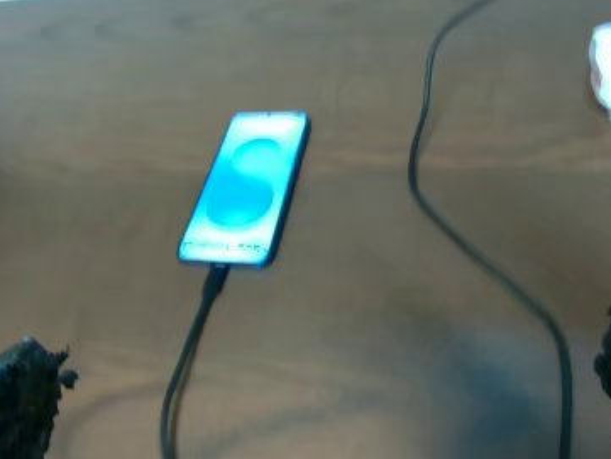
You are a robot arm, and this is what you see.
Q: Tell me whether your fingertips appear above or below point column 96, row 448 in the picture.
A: Above.
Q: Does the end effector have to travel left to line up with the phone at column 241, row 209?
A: Yes.
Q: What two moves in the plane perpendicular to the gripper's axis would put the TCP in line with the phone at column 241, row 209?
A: Left 2.1 in and down 5.4 in.
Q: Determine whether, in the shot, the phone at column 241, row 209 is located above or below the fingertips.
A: Above.
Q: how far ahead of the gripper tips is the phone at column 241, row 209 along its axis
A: 12.0 in.
